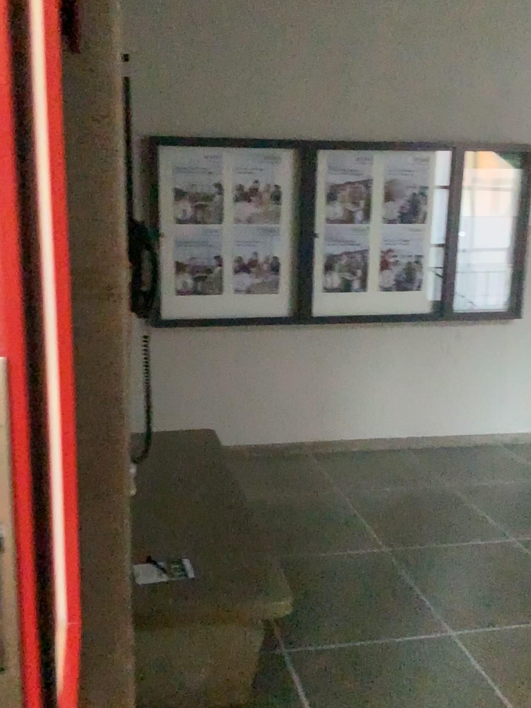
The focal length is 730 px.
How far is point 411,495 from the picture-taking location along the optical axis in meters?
4.21

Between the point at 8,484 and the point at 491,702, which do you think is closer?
the point at 8,484

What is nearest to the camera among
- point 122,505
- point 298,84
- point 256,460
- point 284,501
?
point 122,505

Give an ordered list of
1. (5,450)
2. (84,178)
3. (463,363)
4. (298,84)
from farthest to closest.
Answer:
(463,363) → (298,84) → (84,178) → (5,450)

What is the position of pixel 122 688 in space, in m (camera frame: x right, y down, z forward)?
(-0.23, 0.54, 1.19)

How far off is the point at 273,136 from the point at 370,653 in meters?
2.96

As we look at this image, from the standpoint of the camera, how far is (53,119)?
0.62 m

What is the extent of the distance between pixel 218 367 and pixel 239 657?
238 cm

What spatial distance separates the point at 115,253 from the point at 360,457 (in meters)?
3.92

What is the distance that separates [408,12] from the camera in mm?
4424

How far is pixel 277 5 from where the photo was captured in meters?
4.25

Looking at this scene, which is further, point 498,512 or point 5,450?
point 498,512

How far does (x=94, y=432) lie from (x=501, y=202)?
425 centimetres

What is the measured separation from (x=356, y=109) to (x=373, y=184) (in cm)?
47

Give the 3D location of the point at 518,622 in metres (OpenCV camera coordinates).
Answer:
(1.01, 1.08, 2.98)

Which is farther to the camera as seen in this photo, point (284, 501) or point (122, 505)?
point (284, 501)

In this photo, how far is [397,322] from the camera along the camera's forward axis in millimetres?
4828

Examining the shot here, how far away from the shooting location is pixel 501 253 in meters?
4.87

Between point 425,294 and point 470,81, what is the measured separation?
1.36 m

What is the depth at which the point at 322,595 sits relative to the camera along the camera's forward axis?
10.3 feet

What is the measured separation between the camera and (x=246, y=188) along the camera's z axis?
4434mm

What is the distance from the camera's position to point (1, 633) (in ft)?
1.70

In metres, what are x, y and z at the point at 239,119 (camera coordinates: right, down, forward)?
(-0.15, -1.40, 4.35)
